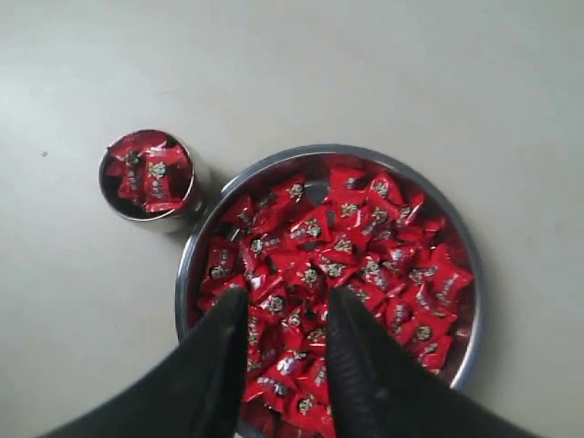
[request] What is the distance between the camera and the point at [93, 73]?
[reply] 40.5 centimeters
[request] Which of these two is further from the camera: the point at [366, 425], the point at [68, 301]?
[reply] the point at [68, 301]
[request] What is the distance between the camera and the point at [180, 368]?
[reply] 7.8 centimeters
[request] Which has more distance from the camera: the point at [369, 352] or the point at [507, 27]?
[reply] the point at [507, 27]
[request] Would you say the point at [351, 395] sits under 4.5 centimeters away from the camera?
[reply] no
